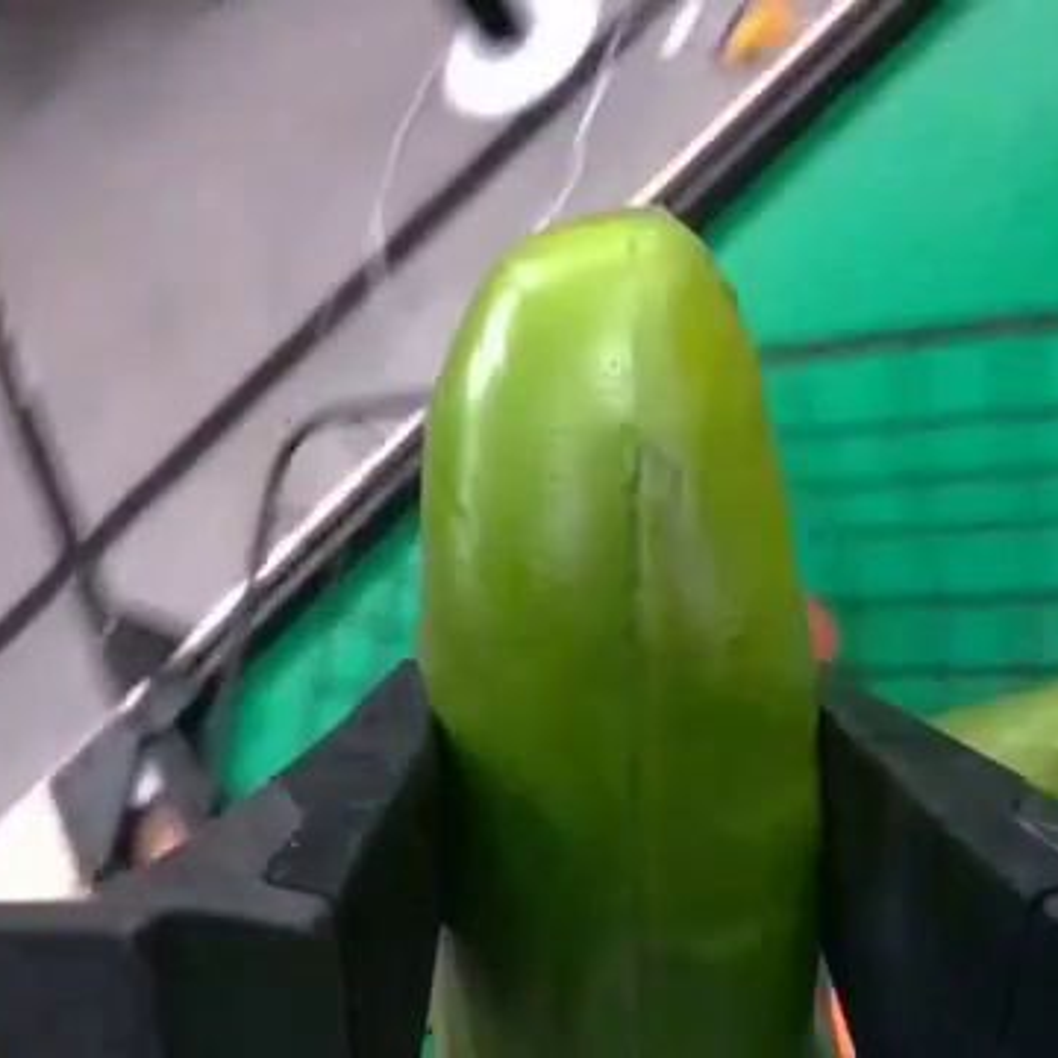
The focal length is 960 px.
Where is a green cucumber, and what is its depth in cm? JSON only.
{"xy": [621, 615], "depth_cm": 7.9}
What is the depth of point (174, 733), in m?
0.44
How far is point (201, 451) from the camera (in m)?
1.84
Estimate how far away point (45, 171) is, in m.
2.52
